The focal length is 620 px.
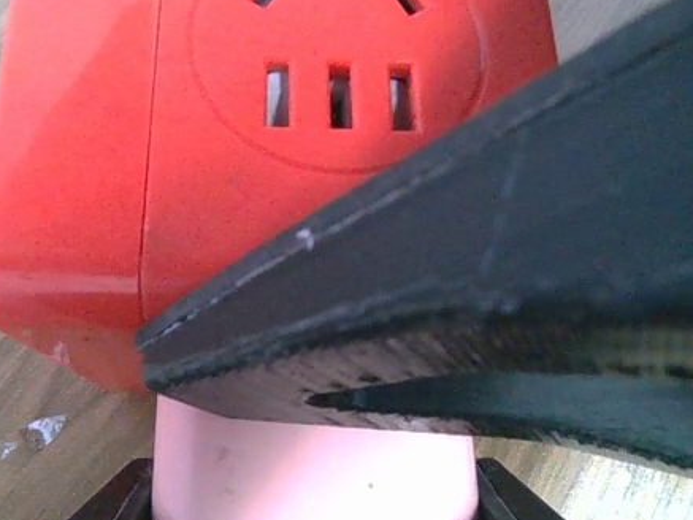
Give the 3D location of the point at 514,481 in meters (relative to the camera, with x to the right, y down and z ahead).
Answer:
(0.021, 0.028, 0.079)

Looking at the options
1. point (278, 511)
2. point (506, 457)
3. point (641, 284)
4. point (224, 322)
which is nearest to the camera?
point (641, 284)

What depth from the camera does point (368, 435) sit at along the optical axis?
0.077 meters

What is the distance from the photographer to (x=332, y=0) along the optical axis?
2.64 inches

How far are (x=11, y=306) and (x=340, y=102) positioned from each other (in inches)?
1.49

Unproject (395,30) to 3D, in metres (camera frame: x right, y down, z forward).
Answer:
(0.005, -0.025, 0.067)

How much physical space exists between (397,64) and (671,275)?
47 millimetres

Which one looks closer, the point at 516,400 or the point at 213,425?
the point at 516,400

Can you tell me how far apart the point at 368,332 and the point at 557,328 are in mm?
11

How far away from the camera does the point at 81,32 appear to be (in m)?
0.060

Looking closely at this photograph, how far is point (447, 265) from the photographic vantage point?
1.19 inches

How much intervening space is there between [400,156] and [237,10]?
0.023 m

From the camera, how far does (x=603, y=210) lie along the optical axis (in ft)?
0.087

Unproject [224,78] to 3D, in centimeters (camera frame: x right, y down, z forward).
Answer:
(-1.2, -1.8, 6.1)

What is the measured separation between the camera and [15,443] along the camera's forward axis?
100 millimetres

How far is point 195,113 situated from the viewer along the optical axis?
59 millimetres

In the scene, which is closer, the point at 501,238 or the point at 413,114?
the point at 501,238

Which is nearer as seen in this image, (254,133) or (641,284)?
(641,284)

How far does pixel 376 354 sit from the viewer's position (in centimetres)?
3.8

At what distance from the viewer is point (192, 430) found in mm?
77

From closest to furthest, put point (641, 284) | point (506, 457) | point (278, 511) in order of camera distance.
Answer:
point (641, 284) < point (278, 511) < point (506, 457)
